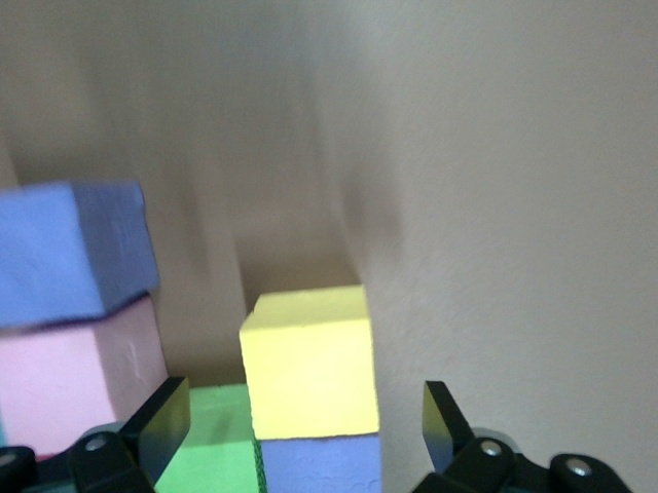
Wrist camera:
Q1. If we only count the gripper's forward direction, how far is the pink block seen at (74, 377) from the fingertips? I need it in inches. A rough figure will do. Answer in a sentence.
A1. The forward offset of the pink block seen at (74, 377) from the gripper's fingertips along the tool axis is 1 in.

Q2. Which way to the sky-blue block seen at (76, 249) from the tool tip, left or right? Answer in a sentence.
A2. To line up with the sky-blue block seen at (76, 249), the gripper must shift left.

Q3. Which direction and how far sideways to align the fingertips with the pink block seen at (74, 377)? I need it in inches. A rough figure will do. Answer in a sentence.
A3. The left-right offset of the pink block seen at (74, 377) with respect to the end effector is 4 in left.

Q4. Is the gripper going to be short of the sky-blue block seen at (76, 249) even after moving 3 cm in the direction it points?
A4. No

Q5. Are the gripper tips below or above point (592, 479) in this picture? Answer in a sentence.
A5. In the picture, the gripper tips are above point (592, 479).

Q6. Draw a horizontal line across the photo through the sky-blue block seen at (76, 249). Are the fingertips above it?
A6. No.

